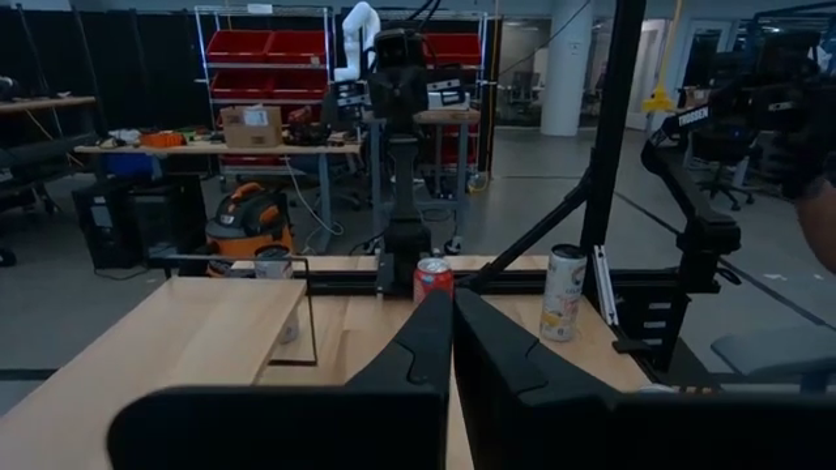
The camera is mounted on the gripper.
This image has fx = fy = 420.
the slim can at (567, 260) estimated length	163 mm.
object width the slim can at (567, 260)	54 mm.
